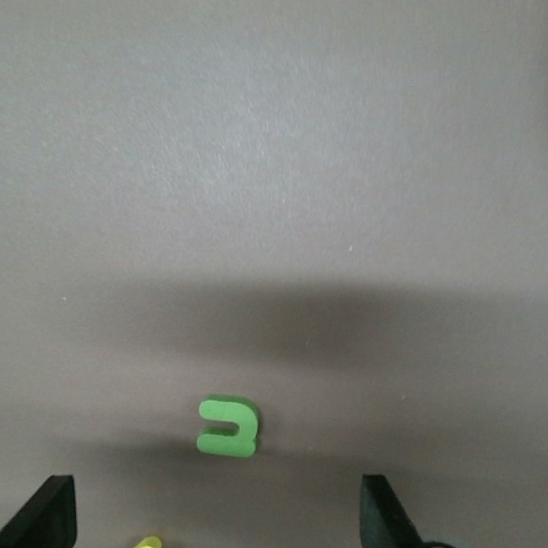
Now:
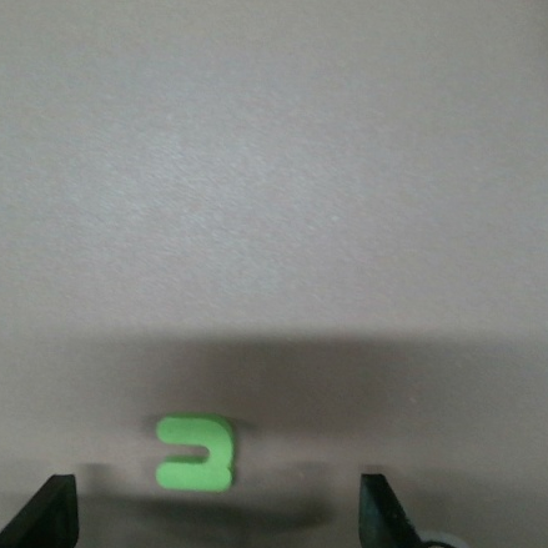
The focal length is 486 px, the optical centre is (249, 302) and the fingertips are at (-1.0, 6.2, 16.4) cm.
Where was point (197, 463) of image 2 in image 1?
[228, 435]
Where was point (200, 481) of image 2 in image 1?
[230, 449]
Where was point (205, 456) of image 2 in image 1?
[235, 430]
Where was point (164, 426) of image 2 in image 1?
[204, 406]
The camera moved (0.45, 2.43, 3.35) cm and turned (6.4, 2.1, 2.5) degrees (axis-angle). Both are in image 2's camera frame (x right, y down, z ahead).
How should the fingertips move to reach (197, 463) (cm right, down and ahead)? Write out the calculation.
Match in image 1: (228, 435)
Lens distortion: small
With the camera's turn undone = (228, 435) rotated by (-6.4, -2.1, -2.5) degrees = (216, 497)
Parallax in y = 497 - 463 = 34 px
Pixels from centre = 497 - 302 = 195 px
Depth = (focal length · move down - pixels from centre · move ahead) / parallax = (486 · 2.43 - 195 · 3.35) / 34 = (1180.98 - 653.25) / 34 = 527.73 / 34 = 15.5 cm
Right of the camera = (x - centre x) · depth / focal length = (197 - 249) · 15.5 / 486 = -1.7 cm
Down from the camera = (y - centre y) · depth / focal length = (463 - 302) · 15.5 / 486 = 5.1 cm
Offset = (right, down, depth) - fingertips = (-1.7, 5.1, 15.5) - (-1.0, 6.2, 16.4) = (-0.7, -1.1, -0.9) cm
Would the fingertips close on that exact spot? maybe
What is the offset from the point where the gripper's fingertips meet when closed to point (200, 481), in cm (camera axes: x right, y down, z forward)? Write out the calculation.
Match in image 1: (230, 449)
Lens distortion: small
With the camera's turn undone = (230, 449) rotated by (-6.4, -2.1, -2.5) degrees = (219, 512)
Parallax in y = 512 - 481 = 31 px
Pixels from centre = 512 - 302 = 210 px
Depth = (focal length · move down - pixels from centre · move ahead) / parallax = (486 · 2.43 - 210 · 3.35) / 31 = (1180.98 - 703.5) / 31 = 477.48 / 31 = 15.4 cm
Right of the camera = (x - centre x) · depth / focal length = (200 - 249) · 15.4 / 486 = -1.6 cm
Down from the camera = (y - centre y) · depth / focal length = (481 - 302) · 15.4 / 486 = 5.7 cm
Offset = (right, down, depth) - fingertips = (-1.6, 5.7, 15.4) - (-1.0, 6.2, 16.4) = (-0.6, -0.5, -1.0) cm
Would the fingertips close on that exact spot? yes
